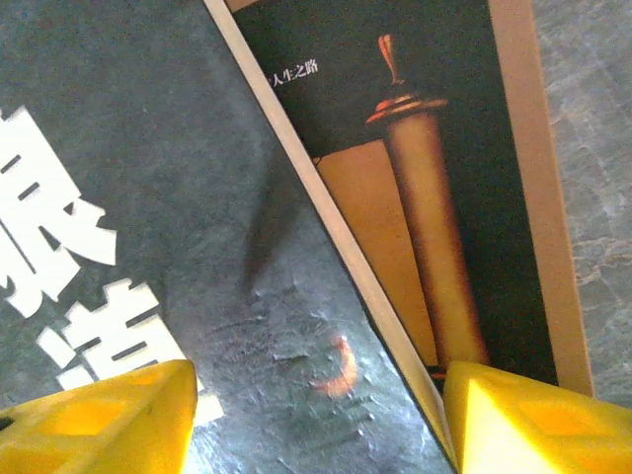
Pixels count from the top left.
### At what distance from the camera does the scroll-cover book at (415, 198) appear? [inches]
The distance between the lens and the scroll-cover book at (415, 198) is 3.4 inches.

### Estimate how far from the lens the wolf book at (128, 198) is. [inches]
The wolf book at (128, 198) has a depth from the camera of 3.6 inches.

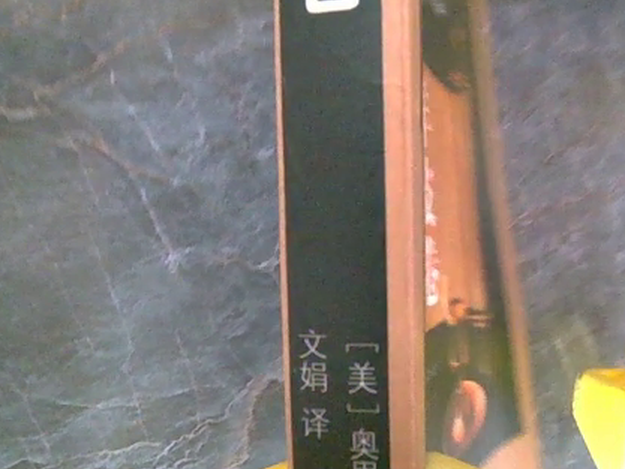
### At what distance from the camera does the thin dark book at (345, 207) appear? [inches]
The distance between the lens and the thin dark book at (345, 207) is 2.3 inches.

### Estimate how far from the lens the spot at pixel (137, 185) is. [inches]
The spot at pixel (137, 185) has a depth from the camera of 6.2 inches.

